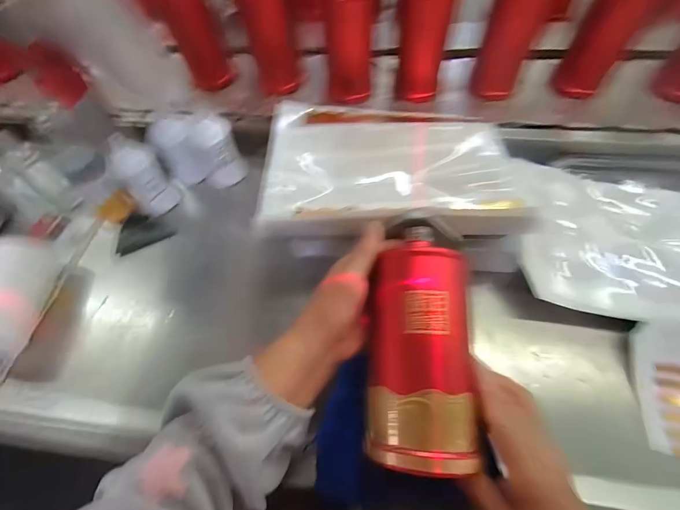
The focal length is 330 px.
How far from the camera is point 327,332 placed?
0.871 ft

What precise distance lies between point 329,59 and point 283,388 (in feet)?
1.652

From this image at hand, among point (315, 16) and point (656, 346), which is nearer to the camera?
point (656, 346)

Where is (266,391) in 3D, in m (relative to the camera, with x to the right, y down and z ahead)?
(-0.054, 0.100, 0.241)

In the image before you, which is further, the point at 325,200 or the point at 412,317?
the point at 325,200

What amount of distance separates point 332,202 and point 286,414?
0.281m

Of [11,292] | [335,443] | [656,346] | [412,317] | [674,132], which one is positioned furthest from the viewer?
[674,132]

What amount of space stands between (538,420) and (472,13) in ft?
1.775

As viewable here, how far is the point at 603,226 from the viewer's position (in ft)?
1.430

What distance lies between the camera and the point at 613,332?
359mm

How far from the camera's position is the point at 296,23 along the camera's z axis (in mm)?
515

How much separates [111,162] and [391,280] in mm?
420

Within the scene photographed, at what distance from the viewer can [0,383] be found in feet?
1.292

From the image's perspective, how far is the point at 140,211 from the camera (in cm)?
51.2

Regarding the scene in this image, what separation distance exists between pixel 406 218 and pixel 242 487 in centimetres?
25.3

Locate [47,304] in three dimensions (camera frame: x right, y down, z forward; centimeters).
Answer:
(-38.7, 6.6, 43.6)

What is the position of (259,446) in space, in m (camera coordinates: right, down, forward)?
(-0.056, 0.134, 0.230)

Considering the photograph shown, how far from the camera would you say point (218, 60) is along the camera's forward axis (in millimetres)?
595

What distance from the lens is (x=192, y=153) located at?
19.17 inches

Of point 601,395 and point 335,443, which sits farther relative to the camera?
point 601,395

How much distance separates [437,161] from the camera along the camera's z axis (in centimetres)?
45.2

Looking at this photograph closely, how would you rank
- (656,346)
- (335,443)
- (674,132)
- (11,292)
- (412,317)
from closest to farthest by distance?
(412,317), (335,443), (656,346), (11,292), (674,132)

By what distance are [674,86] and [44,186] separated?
999 millimetres
